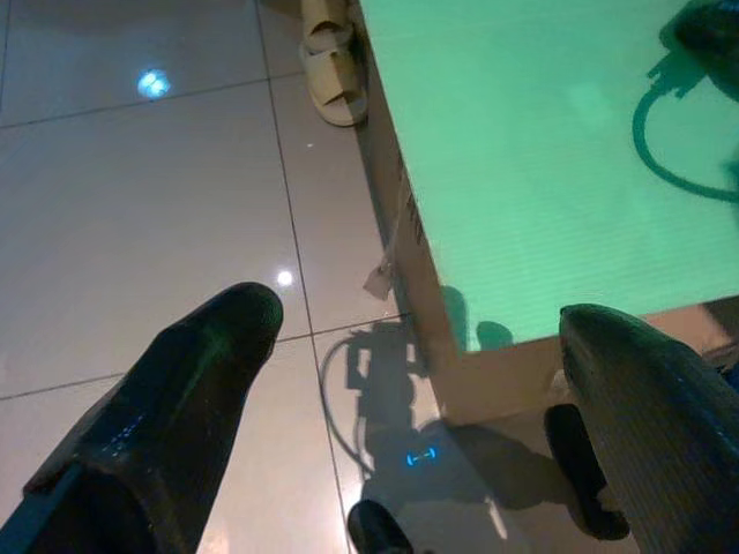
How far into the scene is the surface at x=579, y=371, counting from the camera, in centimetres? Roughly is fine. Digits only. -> 9
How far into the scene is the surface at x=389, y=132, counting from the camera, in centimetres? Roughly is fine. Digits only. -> 24
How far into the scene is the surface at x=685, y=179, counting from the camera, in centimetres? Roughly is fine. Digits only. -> 22
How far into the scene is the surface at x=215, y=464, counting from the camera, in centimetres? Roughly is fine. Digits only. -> 7
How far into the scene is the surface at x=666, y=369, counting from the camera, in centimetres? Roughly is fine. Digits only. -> 7
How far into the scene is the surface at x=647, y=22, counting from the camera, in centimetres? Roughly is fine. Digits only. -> 26
